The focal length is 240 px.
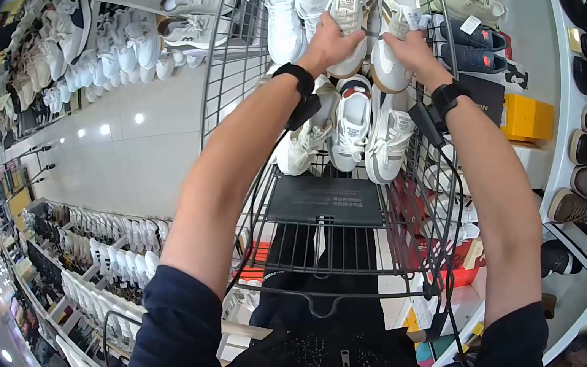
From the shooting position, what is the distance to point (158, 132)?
1.433m

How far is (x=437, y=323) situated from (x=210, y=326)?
431 mm

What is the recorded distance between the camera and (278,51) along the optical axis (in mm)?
516

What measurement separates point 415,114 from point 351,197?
0.293m

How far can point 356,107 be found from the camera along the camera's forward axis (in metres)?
0.519

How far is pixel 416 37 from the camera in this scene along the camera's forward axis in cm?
28.9

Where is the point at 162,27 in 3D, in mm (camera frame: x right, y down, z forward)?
(-459, -523, 569)

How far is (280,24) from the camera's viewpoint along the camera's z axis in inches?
18.76

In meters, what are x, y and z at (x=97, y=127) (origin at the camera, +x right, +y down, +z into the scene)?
(-1.655, -0.453, 1.409)

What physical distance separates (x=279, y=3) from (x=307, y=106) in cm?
33.9

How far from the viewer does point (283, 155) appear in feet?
1.955

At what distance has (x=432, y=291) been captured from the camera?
35.3cm

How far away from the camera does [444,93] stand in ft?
0.765

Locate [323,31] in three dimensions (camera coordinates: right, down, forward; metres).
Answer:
(0.045, -0.258, 0.335)

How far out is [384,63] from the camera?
1.229 ft

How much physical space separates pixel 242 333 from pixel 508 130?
1029 millimetres
